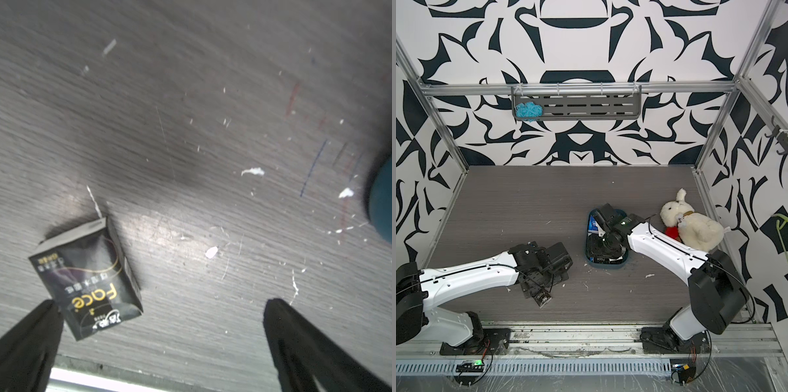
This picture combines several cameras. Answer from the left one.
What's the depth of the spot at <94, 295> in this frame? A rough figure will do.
12 cm.
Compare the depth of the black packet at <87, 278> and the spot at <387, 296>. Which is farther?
Probably the spot at <387, 296>.
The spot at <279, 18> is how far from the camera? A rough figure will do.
The depth is 13 cm.
